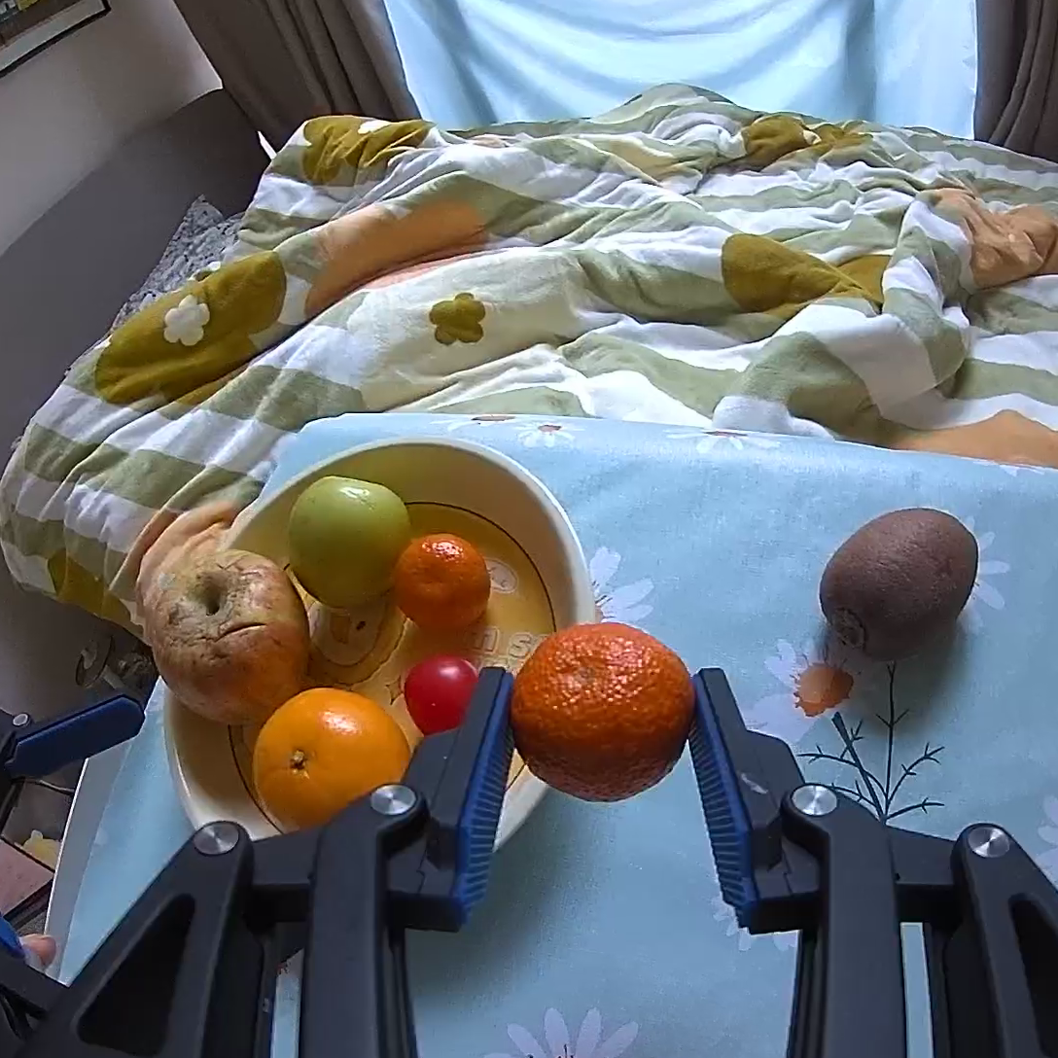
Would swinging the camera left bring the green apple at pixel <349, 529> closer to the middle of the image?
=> yes
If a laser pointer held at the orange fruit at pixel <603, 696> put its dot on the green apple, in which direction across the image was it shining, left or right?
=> left
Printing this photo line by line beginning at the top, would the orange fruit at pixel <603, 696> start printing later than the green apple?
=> yes
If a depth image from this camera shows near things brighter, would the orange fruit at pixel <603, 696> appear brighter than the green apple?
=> yes
